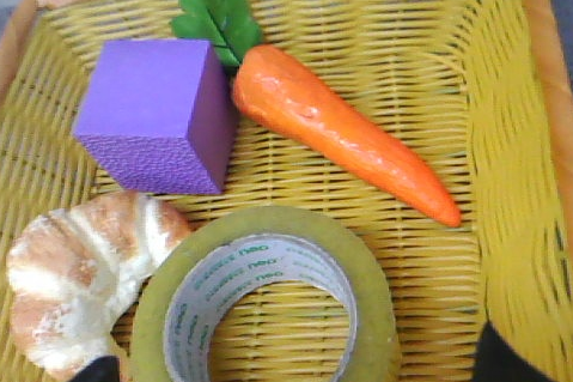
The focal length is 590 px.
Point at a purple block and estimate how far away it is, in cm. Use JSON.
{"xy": [154, 116], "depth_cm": 28.4}
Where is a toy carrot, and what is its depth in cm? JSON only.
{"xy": [334, 121], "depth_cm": 29.8}
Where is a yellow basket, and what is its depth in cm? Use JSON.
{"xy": [519, 235], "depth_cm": 25.4}
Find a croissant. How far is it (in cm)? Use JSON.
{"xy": [78, 276], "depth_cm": 27.7}
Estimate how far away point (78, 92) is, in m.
0.351
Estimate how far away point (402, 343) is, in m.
0.279
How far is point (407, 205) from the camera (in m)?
0.300
